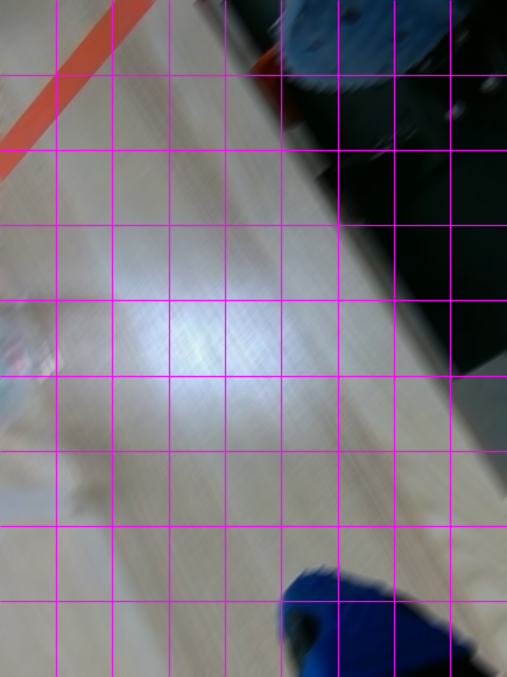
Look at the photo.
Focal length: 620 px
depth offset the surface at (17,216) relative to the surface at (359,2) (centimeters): 27.8
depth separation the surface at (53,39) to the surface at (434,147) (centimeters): 11.1
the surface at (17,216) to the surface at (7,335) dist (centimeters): 7.2
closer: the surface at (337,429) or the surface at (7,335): surface at (337,429)
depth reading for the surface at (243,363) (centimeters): 29.5
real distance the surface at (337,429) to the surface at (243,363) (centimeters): 5.6
